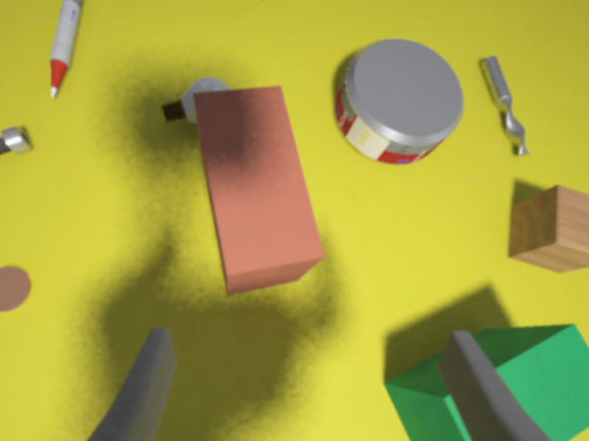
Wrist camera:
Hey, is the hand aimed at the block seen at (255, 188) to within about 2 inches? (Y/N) Y
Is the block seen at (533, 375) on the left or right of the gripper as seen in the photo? Right
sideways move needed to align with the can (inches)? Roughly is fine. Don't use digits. Three inches right
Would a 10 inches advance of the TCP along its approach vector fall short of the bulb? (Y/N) N
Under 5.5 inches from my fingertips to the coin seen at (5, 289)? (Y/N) N
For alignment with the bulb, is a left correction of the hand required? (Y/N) Y
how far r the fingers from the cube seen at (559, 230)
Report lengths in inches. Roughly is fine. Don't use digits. Eight inches
